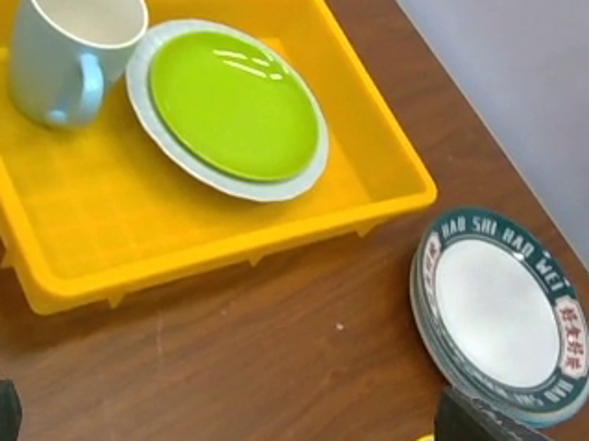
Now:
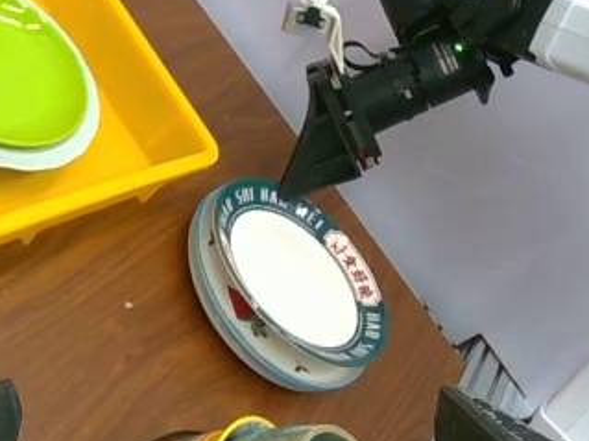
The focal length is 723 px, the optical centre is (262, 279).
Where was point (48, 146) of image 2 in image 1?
[280, 181]
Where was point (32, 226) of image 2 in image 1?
[258, 248]
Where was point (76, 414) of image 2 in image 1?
[283, 417]
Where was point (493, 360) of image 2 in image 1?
out of view
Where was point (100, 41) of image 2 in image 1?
[334, 88]
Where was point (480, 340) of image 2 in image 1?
out of view
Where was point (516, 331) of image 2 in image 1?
out of view
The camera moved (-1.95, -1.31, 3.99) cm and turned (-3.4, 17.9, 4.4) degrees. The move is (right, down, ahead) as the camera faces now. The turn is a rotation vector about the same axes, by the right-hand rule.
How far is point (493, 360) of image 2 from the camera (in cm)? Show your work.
In image 1: out of view, so can't triangulate
Depth by eye ≈ 89.5 cm
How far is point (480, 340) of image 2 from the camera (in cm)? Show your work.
In image 1: out of view, so can't triangulate
Depth by eye ≈ 89.5 cm
